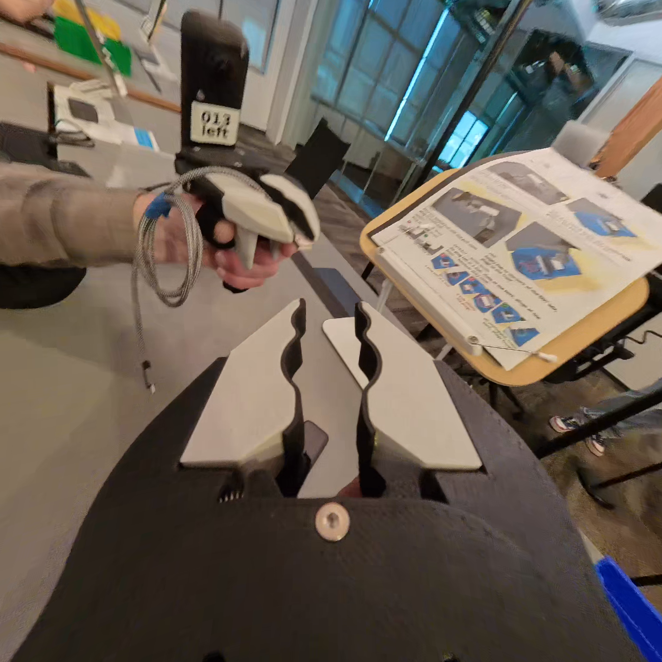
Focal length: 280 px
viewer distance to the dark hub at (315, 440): 35.7 cm
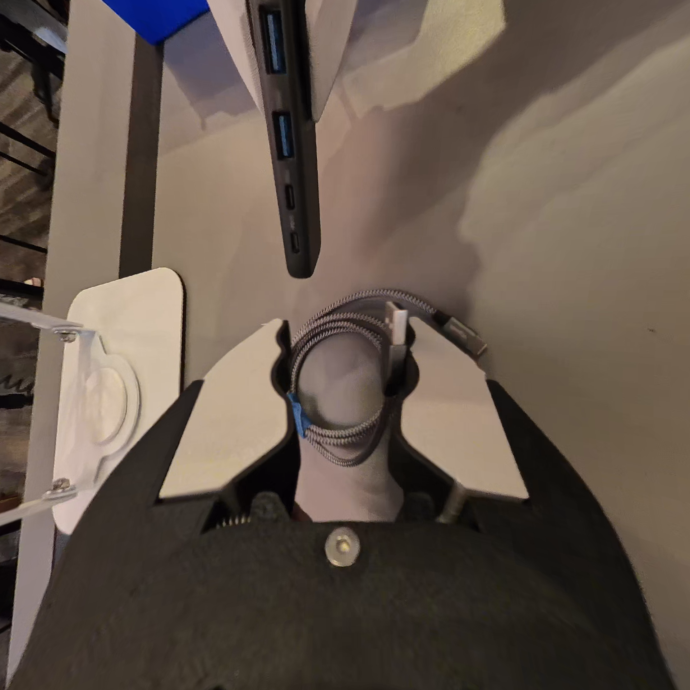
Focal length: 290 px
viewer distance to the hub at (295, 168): 10.1 cm
